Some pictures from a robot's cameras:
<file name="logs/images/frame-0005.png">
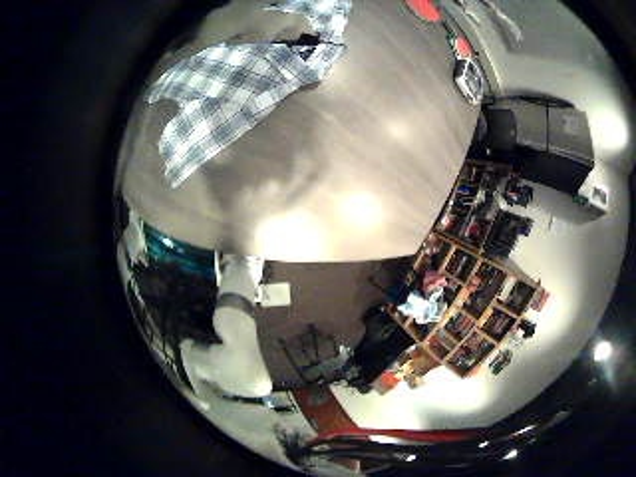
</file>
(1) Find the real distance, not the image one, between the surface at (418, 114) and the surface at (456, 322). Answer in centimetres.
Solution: roughly 223.4 centimetres
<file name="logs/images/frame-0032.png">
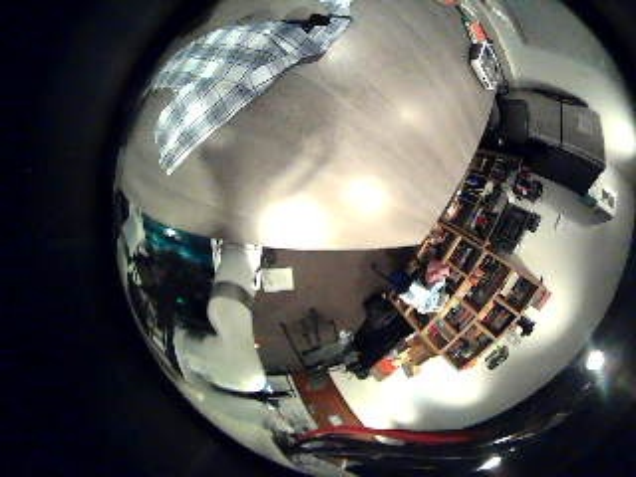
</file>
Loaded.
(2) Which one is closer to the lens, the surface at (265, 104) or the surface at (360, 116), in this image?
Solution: the surface at (265, 104)
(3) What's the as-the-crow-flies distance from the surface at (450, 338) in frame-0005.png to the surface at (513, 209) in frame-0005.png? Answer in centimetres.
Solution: roughly 175.8 centimetres
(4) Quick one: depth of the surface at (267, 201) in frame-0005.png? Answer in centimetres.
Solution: roughly 23.5 centimetres
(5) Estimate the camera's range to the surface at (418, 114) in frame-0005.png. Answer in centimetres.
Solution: roughly 37.2 centimetres
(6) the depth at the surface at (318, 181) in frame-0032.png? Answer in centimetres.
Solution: roughly 26.5 centimetres
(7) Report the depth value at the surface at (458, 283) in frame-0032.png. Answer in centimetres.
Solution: roughly 174.9 centimetres
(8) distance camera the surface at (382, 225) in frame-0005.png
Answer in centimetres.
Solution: roughly 42.6 centimetres
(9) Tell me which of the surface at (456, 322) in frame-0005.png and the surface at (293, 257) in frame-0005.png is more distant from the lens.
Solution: the surface at (456, 322) in frame-0005.png
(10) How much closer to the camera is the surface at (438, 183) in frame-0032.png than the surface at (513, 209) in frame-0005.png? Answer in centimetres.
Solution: 91.4 centimetres
